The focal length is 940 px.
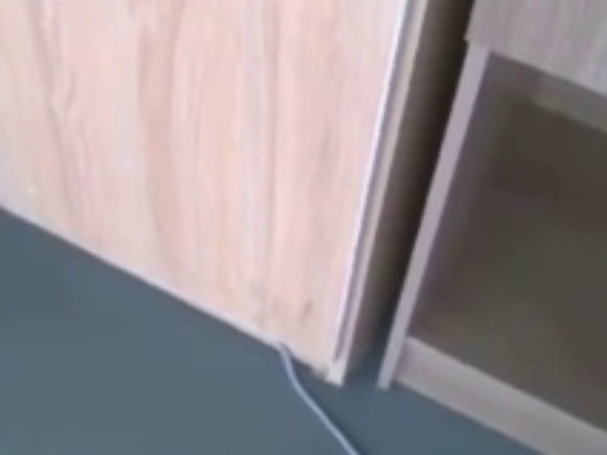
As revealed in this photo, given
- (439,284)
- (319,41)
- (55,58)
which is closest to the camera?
(319,41)

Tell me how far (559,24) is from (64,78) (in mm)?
414

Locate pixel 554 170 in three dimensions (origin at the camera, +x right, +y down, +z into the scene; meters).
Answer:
(0.282, -0.063, 1.071)

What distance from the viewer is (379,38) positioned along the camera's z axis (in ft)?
2.000

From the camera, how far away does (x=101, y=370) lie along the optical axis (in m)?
1.013

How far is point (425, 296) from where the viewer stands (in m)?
0.928

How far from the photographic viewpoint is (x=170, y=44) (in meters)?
0.697

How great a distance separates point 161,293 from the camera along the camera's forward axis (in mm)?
1077

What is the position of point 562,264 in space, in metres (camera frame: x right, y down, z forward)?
(0.273, 0.039, 1.002)

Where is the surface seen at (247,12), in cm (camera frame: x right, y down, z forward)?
(-3.5, -14.5, 63.9)

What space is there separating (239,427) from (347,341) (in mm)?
169

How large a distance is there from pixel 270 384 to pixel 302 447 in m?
0.077

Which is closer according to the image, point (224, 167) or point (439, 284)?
point (224, 167)

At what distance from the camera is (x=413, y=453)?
99.5 centimetres

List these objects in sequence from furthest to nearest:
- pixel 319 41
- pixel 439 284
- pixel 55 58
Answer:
pixel 439 284 → pixel 55 58 → pixel 319 41

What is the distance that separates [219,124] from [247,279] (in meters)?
0.200

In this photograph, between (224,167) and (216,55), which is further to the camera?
(224,167)

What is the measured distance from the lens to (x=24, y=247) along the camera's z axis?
109.0 cm

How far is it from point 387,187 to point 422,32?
0.509 feet

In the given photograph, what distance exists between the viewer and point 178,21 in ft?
2.215

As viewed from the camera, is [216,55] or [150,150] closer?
[216,55]

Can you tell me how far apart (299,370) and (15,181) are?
36.5cm

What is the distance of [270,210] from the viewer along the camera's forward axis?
798 millimetres
